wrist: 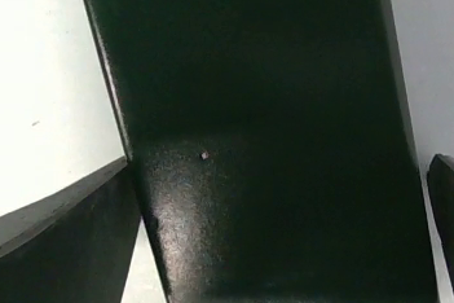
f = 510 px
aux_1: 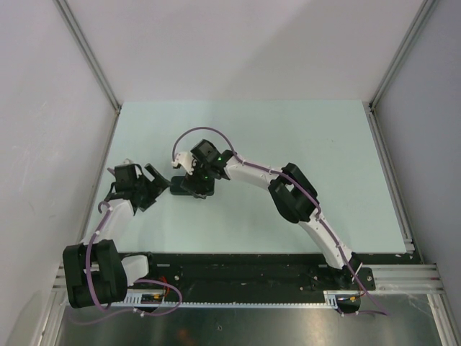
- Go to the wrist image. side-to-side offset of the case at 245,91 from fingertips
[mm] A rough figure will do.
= left by 9
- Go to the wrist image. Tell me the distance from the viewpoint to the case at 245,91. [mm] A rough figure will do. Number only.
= 121
